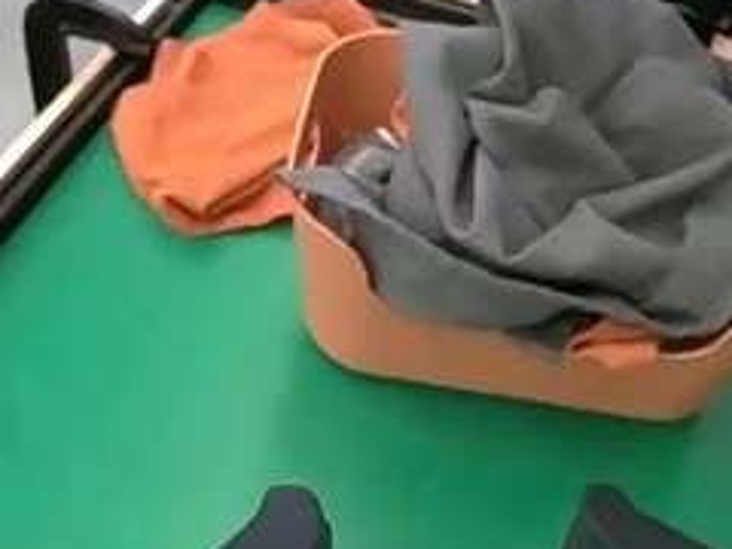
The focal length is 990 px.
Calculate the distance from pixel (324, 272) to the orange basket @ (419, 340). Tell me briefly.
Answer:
roughly 2.5 in
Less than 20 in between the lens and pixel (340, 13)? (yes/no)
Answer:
no
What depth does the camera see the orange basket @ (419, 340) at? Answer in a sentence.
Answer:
I'd estimate 21.2 in.
